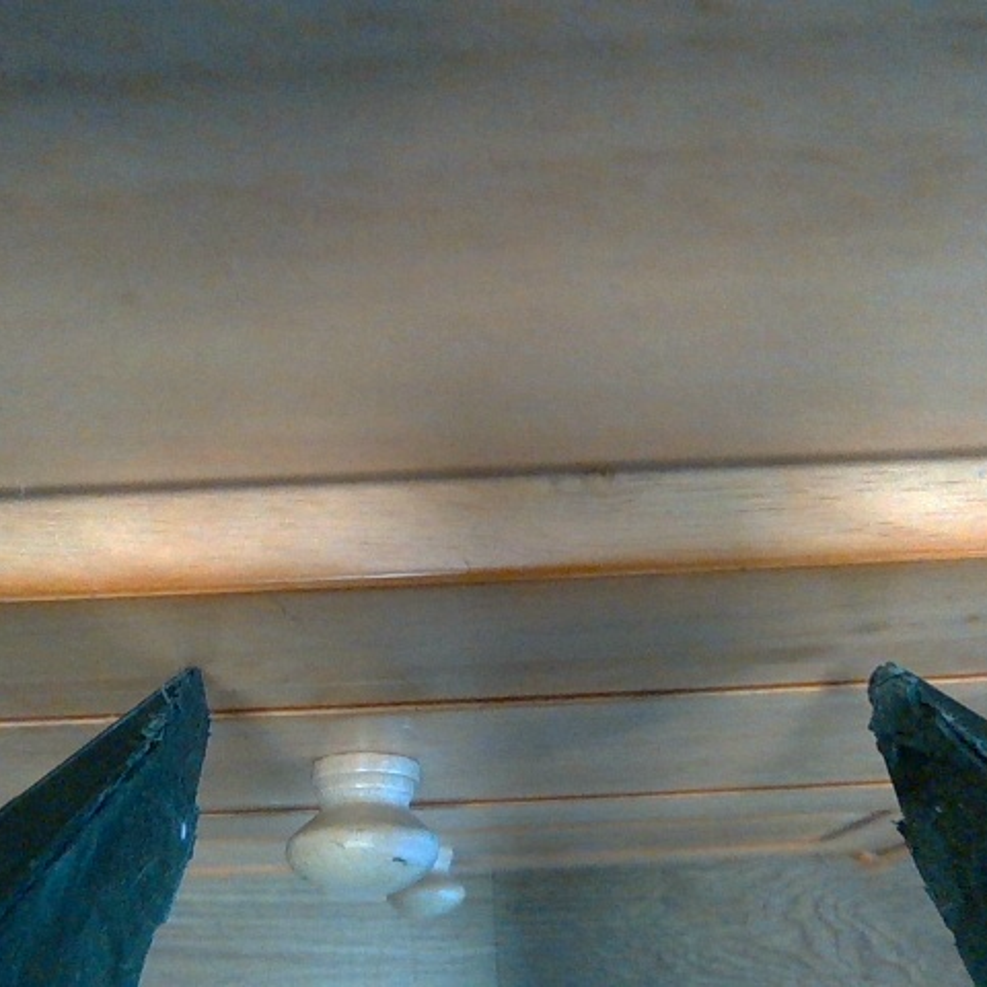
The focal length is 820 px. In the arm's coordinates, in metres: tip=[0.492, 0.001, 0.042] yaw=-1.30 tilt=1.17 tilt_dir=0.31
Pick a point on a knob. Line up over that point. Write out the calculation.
Knob: pixel (360, 825)
Going straight down, the gripper lands at: (523, 687)
Gap right in the picture: about -0.023 m
Gap up in the picture: about -0.010 m
Picture right, in the arm's axes = (cos(yaw), sin(yaw)) = (cos(-1.30), sin(-1.30)) = (0.267, -0.964)
Picture up, in the arm's axes = (-sin(yaw), cos(yaw)) = (0.964, 0.267)
Move = gap right * picture right + gap up * picture up = -0.023 * (0.267, -0.964) + (-0.010) * (0.964, 0.267) = (-0.016, 0.020) m
New position = tip + move = (0.492, 0.001) + (-0.016, 0.020) = (0.476, 0.021) m
Distance to move = sqrt((-0.016)^2 + 0.020^2) = 0.026 m
Lined up already (within 0.02 m)? 0.026 >= 0.02, so no
